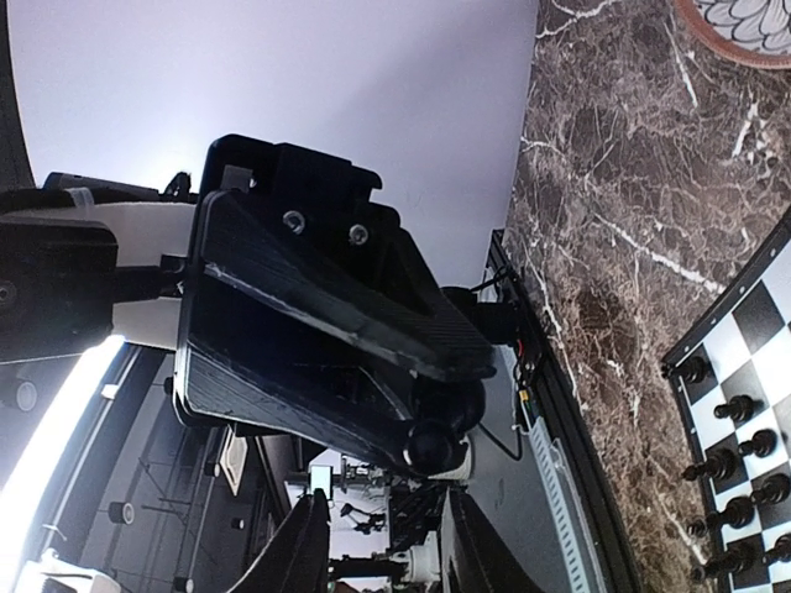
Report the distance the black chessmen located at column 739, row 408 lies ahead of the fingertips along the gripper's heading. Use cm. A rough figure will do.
7
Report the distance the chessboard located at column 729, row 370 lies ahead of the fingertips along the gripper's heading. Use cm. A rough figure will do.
9
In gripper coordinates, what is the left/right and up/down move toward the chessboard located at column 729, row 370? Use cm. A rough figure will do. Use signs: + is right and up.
[20, -3]
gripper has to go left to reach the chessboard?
no
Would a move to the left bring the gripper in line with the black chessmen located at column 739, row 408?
no
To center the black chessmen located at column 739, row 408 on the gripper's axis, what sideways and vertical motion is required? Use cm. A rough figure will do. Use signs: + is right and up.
[20, -4]
